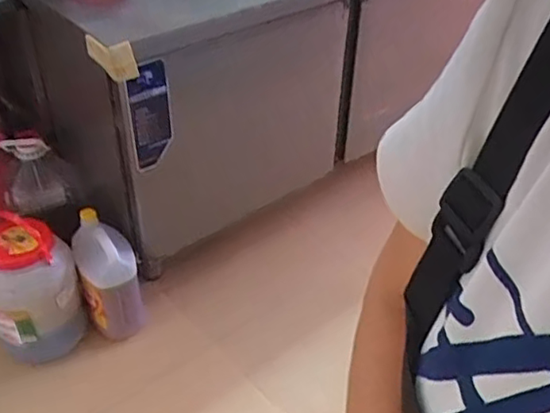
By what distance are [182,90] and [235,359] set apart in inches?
32.36

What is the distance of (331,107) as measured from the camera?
1.796 metres

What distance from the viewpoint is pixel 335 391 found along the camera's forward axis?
1640 millimetres

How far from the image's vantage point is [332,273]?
2.006 m

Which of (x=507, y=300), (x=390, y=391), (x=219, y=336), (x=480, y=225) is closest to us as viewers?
(x=507, y=300)

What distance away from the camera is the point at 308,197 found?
190.5cm

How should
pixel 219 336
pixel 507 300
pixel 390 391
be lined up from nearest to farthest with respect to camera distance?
pixel 507 300
pixel 390 391
pixel 219 336

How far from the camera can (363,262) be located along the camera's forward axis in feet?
6.698

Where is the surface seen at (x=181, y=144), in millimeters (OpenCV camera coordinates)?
(-220, -147, 1489)

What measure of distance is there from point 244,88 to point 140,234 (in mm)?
451

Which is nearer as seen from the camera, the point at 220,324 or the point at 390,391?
the point at 390,391

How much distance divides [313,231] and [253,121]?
485 mm

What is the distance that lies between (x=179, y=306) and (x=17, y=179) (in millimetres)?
542

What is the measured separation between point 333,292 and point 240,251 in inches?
14.06

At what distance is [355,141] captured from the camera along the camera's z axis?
75.39 inches

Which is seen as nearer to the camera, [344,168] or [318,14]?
[318,14]

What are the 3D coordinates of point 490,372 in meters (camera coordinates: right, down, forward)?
(0.076, 0.059, 0.218)

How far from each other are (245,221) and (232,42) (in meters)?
0.601

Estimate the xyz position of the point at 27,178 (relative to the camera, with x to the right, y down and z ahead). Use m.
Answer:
(-0.629, -0.072, 1.633)

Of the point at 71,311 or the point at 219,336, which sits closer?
the point at 71,311

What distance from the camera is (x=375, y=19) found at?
67.74 inches

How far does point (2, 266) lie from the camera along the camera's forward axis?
139.1 centimetres

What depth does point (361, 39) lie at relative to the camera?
1726mm
